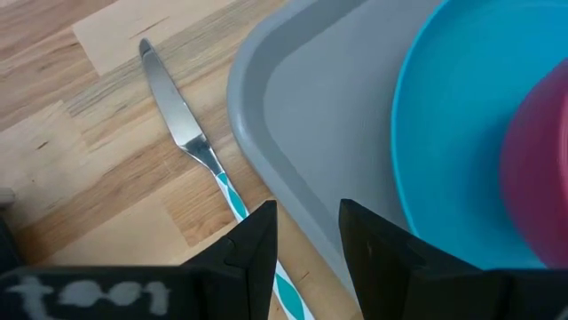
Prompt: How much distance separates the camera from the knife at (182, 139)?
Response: ~19.2 centimetres

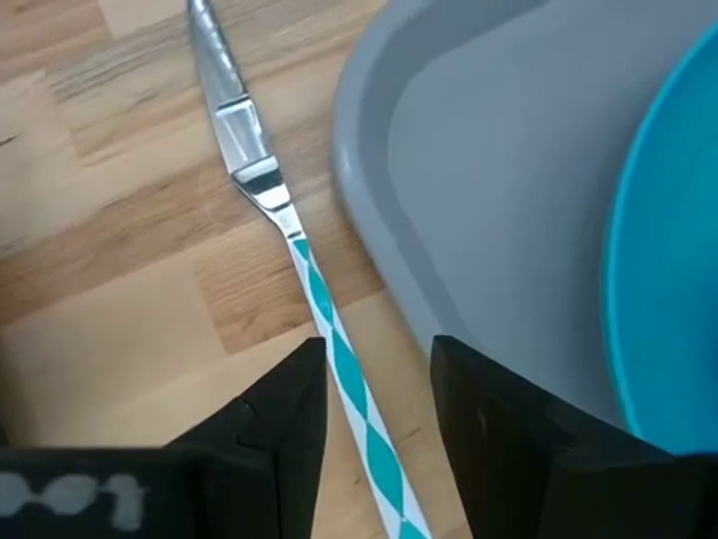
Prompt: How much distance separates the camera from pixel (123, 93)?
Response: ~18.7 centimetres

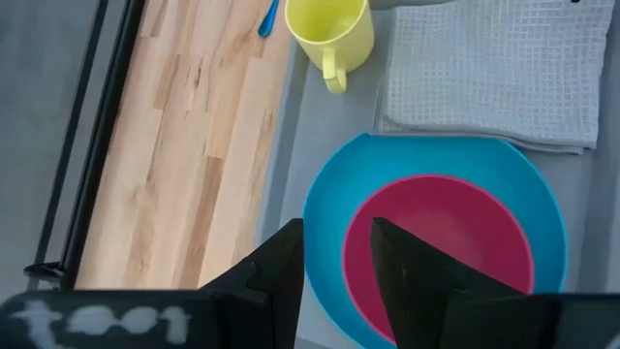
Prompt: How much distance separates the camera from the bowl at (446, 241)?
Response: ~30.3 centimetres

